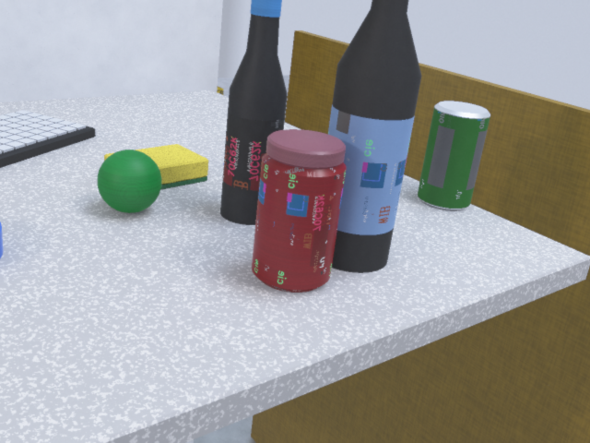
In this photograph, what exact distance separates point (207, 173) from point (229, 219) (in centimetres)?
14.7

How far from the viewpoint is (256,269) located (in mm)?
606

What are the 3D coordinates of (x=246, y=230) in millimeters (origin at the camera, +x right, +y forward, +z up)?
(-51, 714, -9)

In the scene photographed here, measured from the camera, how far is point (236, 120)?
0.688m

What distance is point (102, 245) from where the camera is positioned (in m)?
0.643

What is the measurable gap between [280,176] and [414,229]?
25.9 centimetres

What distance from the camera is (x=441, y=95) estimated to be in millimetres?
1127

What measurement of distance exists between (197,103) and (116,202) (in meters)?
0.528

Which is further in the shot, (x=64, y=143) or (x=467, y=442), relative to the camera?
(x=467, y=442)

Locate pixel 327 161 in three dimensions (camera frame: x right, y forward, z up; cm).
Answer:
(2.7, 55.7, 4.9)

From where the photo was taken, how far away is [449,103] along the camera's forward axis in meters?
0.822

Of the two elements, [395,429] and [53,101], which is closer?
[53,101]

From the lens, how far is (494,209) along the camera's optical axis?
1082 mm

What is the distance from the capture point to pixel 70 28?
108.2 centimetres

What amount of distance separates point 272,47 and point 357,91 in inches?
4.99

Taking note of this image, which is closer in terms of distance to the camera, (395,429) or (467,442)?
(467,442)

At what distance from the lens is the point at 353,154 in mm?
609
